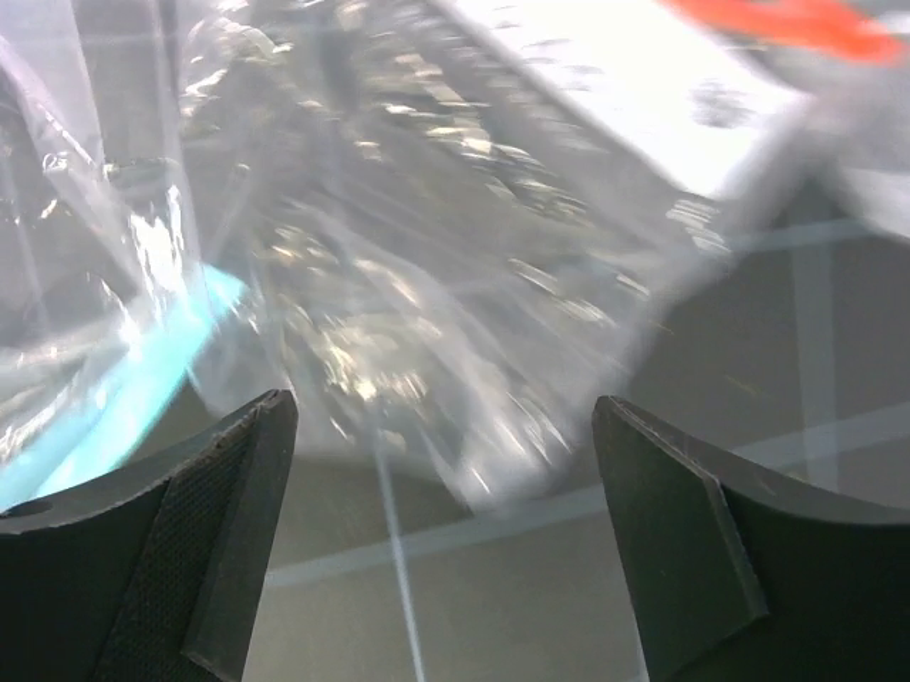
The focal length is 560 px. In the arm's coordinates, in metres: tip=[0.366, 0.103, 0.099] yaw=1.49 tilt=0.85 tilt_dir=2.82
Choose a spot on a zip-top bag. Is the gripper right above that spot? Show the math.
Zip-top bag: at (471, 256)
Spot straight below the gripper: (393, 376)
Offset right in the picture ≈ 0.032 m
Offset up in the picture ≈ 0.050 m
Picture right, in the arm's axes = (cos(yaw), sin(yaw)) = (cos(1.49), sin(1.49)) = (0.081, 0.997)
Picture up, in the arm's axes = (-sin(yaw), cos(yaw)) = (-0.997, 0.081)
Move = offset right × picture right + offset up × picture up = 0.032 × (0.081, 0.997) + 0.050 × (-0.997, 0.081) = (-0.047, 0.036) m
Target = tip + move = (0.366, 0.103) + (-0.047, 0.036) = (0.319, 0.139) m
Distance to move = √((-0.047)² + 0.036²) = 0.059 m
Lined up (within 0.02 m)? 0.059 ≥ 0.02, so no
